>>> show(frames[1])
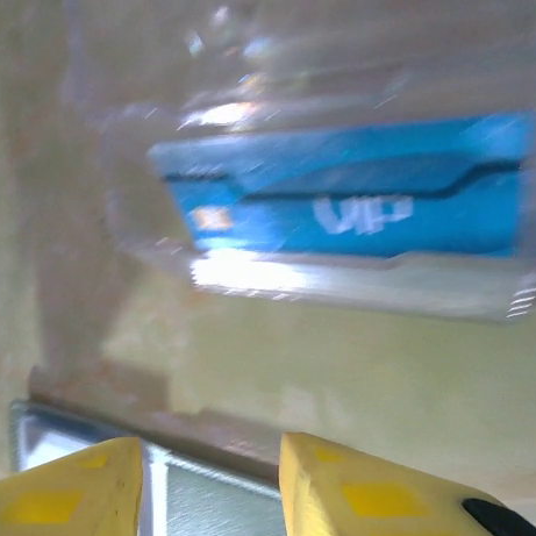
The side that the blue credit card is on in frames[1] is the right.
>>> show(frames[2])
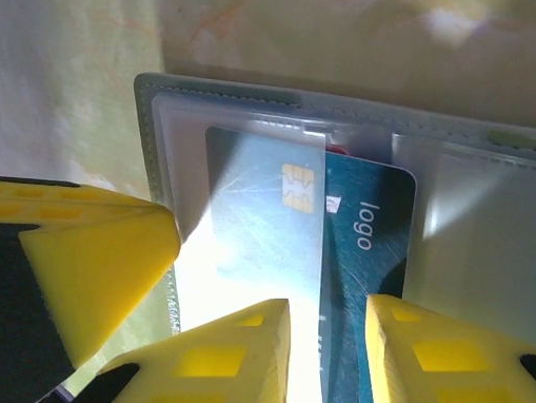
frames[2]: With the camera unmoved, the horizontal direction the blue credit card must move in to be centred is left.
